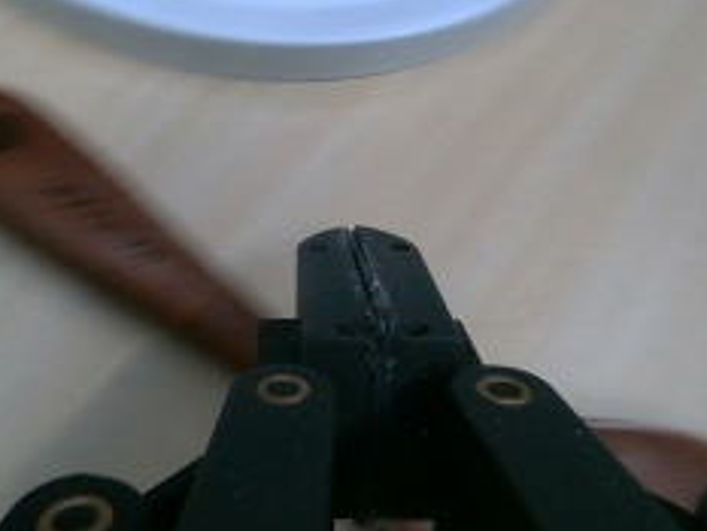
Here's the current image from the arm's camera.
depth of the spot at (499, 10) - 16.5 cm
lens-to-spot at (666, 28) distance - 18.8 cm
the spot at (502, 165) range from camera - 15.9 cm
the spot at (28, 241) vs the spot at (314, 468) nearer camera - the spot at (314, 468)
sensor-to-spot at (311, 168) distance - 14.7 cm
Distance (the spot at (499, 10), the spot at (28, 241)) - 12.3 cm
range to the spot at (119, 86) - 14.3 cm
